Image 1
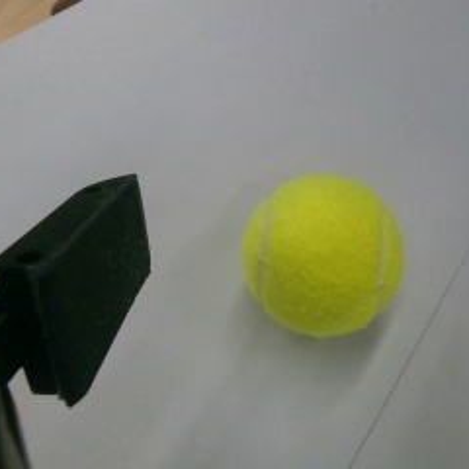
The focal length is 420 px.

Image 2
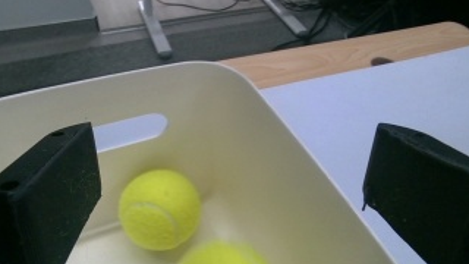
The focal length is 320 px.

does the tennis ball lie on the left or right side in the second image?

left

